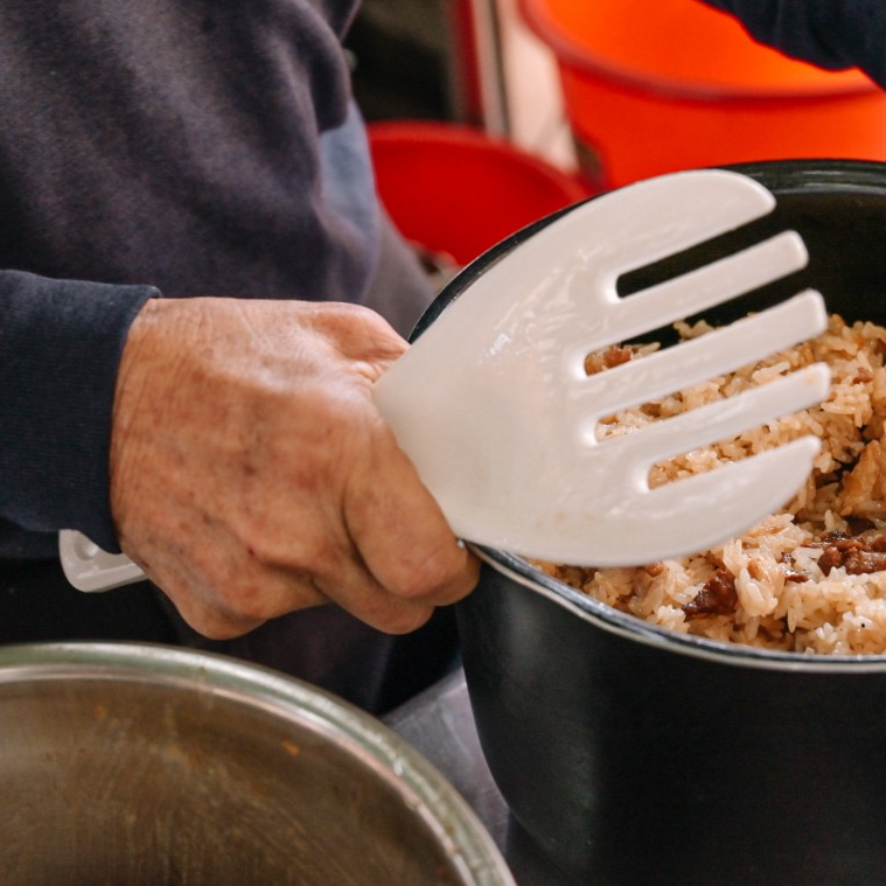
the white plastic rice paddle est. width:
113 millimetres
est. length of the white plastic rice paddle:
262 millimetres
the white plastic rice paddle distance from lens:
655 millimetres
